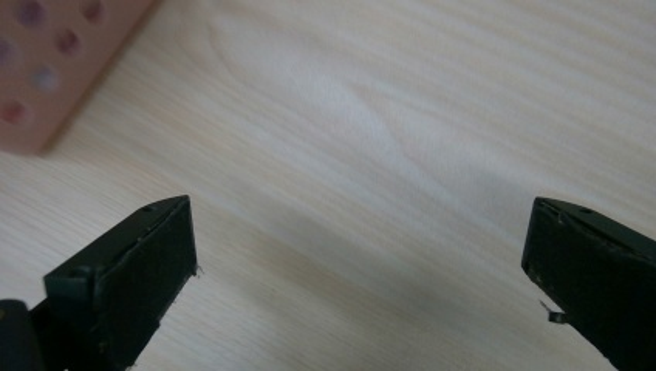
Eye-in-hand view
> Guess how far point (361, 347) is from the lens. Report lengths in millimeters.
120 millimeters.
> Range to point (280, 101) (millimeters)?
136 millimeters.
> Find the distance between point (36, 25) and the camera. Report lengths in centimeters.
10.4 centimeters.
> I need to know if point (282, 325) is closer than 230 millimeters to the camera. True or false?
True.
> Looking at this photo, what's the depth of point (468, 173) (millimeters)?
132 millimeters.
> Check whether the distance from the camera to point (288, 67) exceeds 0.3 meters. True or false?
False.
